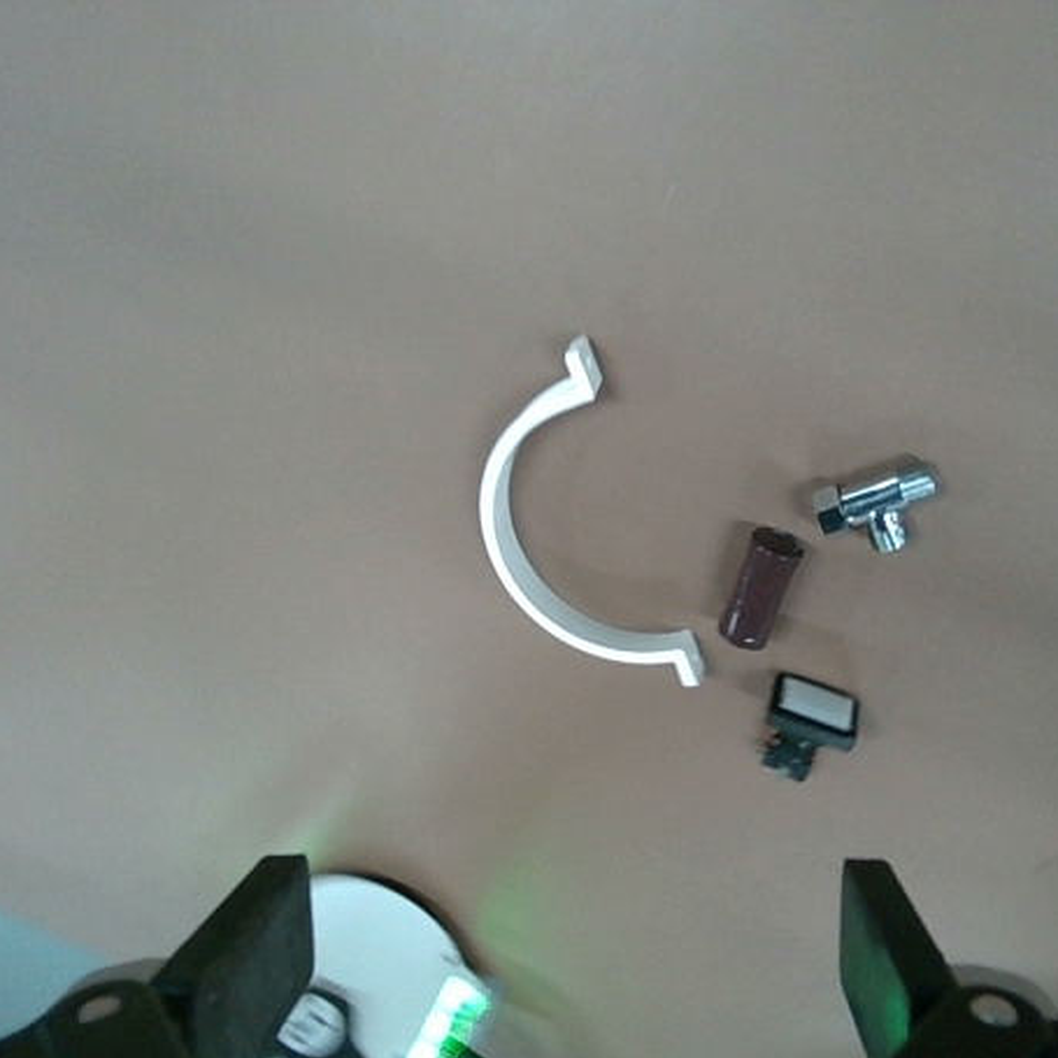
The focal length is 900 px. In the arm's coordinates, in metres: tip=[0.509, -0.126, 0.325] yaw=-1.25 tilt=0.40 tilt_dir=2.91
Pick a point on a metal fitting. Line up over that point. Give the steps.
Metal fitting: at (870, 505)
Spot straight below the gripper: (751, 422)
Error right in the image ≈ 0.061 m
Error up in the image ≈ -0.034 m
Image right, in the arm's axes = (cos(yaw), sin(yaw)) = (cos(-1.25), sin(-1.25)) = (0.315, -0.949)
Image up, in the arm's axes = (-sin(yaw), cos(yaw)) = (0.949, 0.315)
Move = error right × image right + error up × image up = 0.061 × (0.315, -0.949) + (-0.034) × (0.949, 0.315) = (-0.013, -0.069) m
New position = tip + move = (0.509, -0.126) + (-0.013, -0.069) = (0.496, -0.195) m
Distance to move = √((-0.013)² + (-0.069)²) = 0.070 m
Lined up before the move (within 0.02 m)? 0.070 ≥ 0.02, so no
